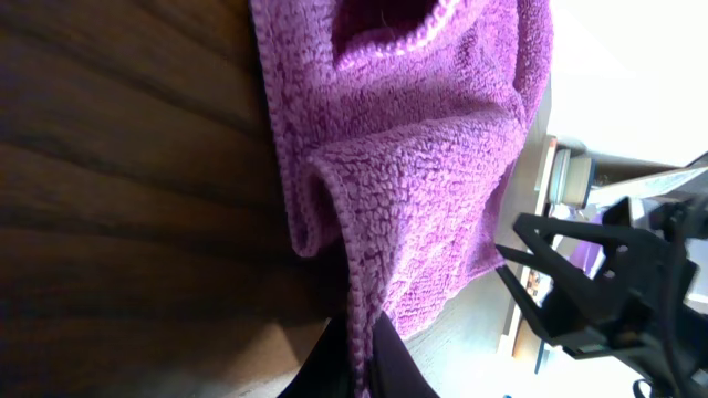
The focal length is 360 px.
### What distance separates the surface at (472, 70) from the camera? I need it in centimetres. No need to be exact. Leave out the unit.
17

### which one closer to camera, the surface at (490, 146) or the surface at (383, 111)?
surface at (383, 111)

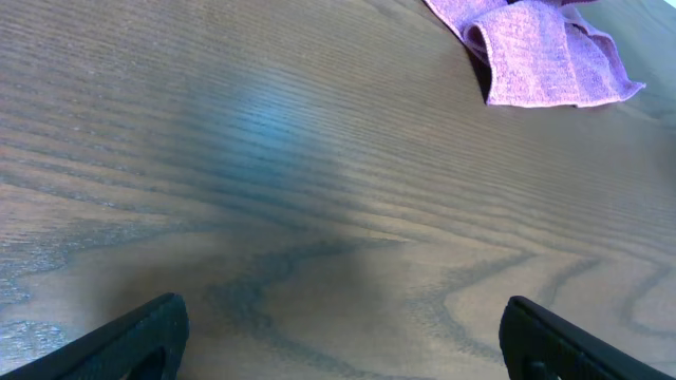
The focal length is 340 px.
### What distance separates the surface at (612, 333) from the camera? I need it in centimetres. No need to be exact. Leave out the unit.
26

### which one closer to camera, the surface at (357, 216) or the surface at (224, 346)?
surface at (224, 346)

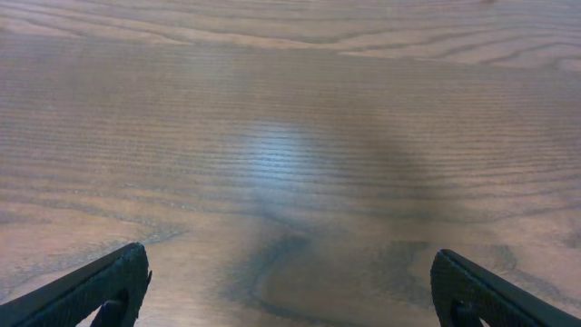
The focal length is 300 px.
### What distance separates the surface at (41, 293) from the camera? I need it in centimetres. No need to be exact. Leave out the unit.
6

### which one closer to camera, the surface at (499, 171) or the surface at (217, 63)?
surface at (499, 171)

